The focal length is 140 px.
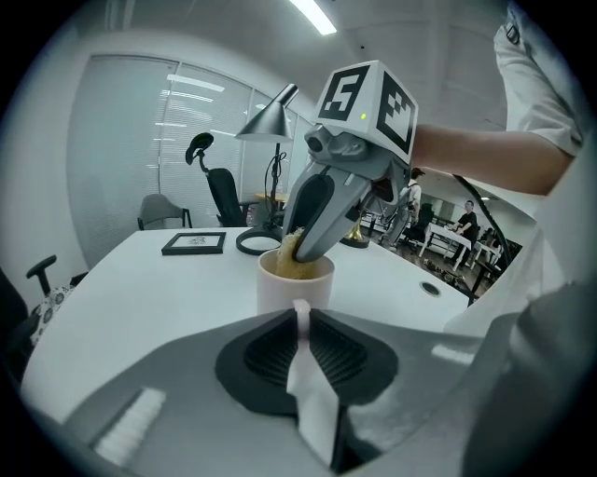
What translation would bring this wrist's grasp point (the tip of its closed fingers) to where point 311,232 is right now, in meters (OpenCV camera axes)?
(0.003, -0.060, 0.023)

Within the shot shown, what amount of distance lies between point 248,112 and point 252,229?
2.245 m

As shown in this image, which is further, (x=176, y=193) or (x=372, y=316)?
(x=176, y=193)

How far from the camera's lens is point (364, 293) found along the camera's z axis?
252 mm

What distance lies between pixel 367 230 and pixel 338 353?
13.075ft

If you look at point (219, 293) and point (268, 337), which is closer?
point (268, 337)

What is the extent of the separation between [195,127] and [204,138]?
1.242 metres

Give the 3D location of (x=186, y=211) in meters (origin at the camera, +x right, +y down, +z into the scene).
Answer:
(-1.186, -0.295, 1.224)

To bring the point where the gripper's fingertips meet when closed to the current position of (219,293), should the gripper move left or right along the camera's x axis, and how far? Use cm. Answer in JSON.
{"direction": "left", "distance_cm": 13.6}

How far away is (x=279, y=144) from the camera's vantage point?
0.378 m

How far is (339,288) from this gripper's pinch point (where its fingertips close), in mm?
172

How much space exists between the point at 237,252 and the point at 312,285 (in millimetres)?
259

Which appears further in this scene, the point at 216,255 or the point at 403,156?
the point at 216,255

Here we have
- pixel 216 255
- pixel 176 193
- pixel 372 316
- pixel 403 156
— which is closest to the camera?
pixel 403 156

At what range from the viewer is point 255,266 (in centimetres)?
28.6

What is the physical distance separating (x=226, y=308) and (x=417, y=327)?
1.012ft

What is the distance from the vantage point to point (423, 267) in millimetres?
2062

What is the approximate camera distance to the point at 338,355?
6.5 cm

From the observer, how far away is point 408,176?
0.107 m

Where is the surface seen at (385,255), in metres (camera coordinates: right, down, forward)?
(0.299, 0.058, 0.446)

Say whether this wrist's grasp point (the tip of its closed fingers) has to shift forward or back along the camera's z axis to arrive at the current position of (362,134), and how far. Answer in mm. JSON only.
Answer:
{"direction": "back", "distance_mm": 27}

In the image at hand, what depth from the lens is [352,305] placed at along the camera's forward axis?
22.2 centimetres

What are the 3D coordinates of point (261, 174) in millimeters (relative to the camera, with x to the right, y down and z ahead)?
(-639, -1085, 2199)

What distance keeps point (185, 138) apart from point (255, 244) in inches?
73.03

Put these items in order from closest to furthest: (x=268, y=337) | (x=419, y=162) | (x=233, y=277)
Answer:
(x=268, y=337) → (x=419, y=162) → (x=233, y=277)

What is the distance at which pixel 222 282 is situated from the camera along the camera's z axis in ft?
0.737

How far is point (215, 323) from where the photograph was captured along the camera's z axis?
15.1 centimetres
